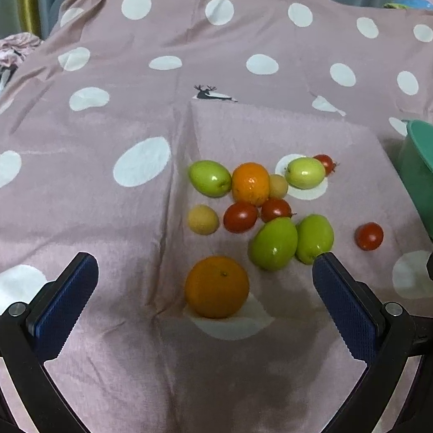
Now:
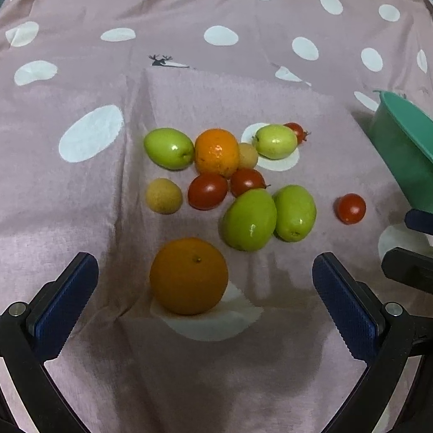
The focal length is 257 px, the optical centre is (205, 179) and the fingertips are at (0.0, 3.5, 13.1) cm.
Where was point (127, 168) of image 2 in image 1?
[172, 195]
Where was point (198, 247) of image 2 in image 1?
[226, 264]
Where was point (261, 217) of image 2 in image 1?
[283, 242]
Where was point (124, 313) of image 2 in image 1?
[160, 312]
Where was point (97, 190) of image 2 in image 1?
[147, 212]
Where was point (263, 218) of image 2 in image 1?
[284, 243]
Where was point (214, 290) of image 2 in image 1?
[236, 299]
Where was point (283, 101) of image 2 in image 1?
[317, 132]
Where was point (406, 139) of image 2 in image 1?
[427, 170]
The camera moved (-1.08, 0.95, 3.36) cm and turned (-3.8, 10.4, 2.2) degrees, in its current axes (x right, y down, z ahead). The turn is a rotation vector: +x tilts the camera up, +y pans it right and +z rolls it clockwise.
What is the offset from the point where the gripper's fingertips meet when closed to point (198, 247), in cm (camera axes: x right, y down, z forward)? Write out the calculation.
Match in image 1: (226, 264)
Lens distortion: too large to triangulate
Depth ~ 14.0 cm
Right of the camera = (x - centre x) * depth / focal length = (198 - 205) * 14.0 / 257 = -0.4 cm
Down from the camera = (y - centre y) * depth / focal length = (247 - 179) * 14.0 / 257 = 3.7 cm
From the fingertips = (right, down, depth) - fingertips = (-0.4, 3.7, 14.0) - (0.0, 3.5, 13.1) = (-0.4, 0.2, 0.9) cm
Would closing now pinch that exact spot? maybe
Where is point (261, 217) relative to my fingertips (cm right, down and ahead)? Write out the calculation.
Match in image 1: (283, 242)
Lens distortion: too large to triangulate
Depth ~ 17.2 cm
Right of the camera ~ 3.8 cm
Down from the camera ~ 2.7 cm
From the fingertips = (right, down, depth) - fingertips = (3.8, 2.7, 17.2) - (0.0, 3.5, 13.1) = (3.8, -0.8, 4.1) cm
Would closing now pinch that exact spot? no
